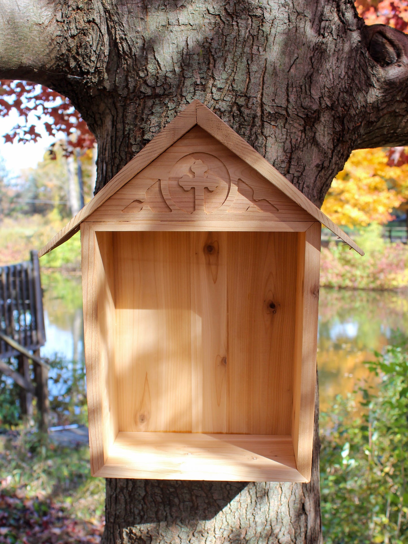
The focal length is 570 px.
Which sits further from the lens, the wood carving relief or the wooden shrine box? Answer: wooden shrine box
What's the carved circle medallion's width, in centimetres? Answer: 8.2
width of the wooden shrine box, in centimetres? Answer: 36.3
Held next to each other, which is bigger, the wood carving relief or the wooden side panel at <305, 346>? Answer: wooden side panel
